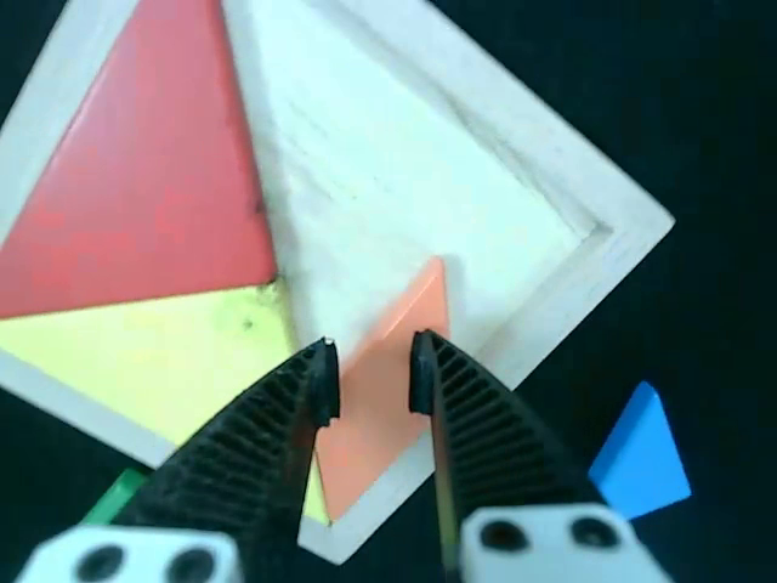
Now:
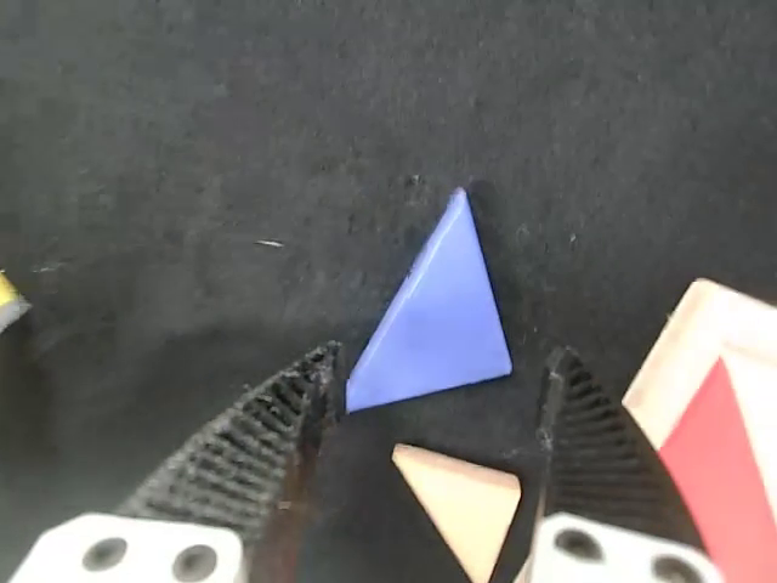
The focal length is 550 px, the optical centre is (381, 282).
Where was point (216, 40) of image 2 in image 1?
out of view
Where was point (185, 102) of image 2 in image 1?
out of view
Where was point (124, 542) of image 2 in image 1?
on the gripper
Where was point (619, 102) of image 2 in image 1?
out of view
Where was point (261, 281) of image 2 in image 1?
out of view
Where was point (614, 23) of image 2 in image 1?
out of view
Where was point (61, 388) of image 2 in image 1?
out of view
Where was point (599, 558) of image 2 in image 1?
on the gripper
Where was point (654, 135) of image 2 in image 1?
out of view
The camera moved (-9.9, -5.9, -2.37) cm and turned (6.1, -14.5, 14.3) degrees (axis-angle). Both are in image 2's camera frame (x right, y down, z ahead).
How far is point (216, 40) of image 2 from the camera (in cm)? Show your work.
In image 1: out of view, so can't triangulate
Depth ~ 14.1 cm
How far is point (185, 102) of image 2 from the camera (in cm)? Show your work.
In image 1: out of view, so can't triangulate
Depth ~ 14.5 cm
